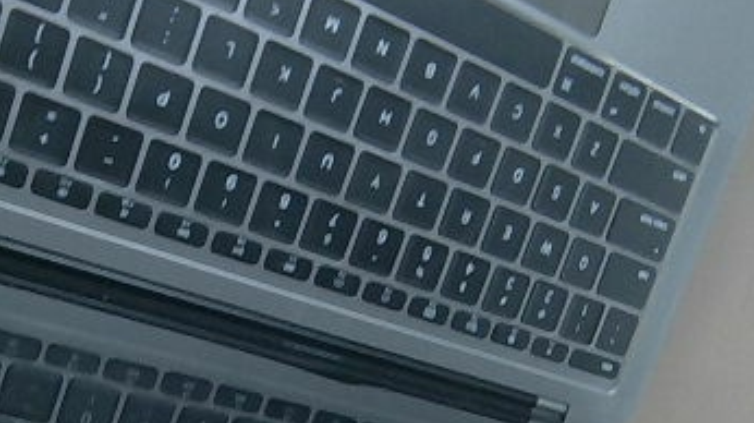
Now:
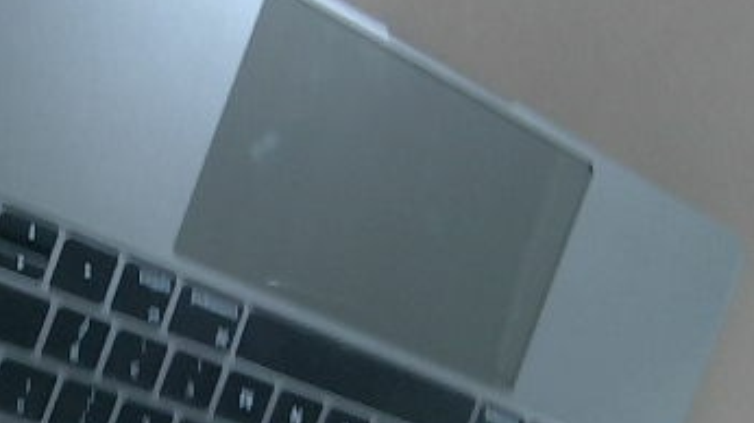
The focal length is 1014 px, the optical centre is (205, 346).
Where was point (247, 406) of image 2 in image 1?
[333, 33]
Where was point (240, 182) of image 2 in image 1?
out of view
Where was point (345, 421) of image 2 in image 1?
[431, 56]
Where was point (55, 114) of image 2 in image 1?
out of view
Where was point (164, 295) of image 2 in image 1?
out of view
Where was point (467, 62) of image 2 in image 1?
out of view
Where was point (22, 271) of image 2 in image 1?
out of view
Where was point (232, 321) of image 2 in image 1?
out of view
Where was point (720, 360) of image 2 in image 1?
out of view
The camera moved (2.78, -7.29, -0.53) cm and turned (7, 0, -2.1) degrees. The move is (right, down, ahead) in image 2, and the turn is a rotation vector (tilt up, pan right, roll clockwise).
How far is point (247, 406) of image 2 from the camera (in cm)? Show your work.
Same point in image 1: (333, 33)
Lens distortion: small
Corrected for the turn = (333, 33) rotated by (-7, 0, 2.1) degrees = (338, 169)
Parallax in y = 169 - 406 = -237 px
Pixels from centre = 169 - 346 = -177 px
Depth = (focal length * move down - pixels from centre * move ahead) / parallax = (1014 * (-7.29) - (-177) * (-0.53)) / (-237) = (-7392.06 - 93.81) / (-237) = -7485.87 / (-237) = 31.6 cm
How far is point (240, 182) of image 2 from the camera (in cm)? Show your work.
Same point in image 1: out of view, so can't triangulate
Estimated depth ~ 30.4 cm
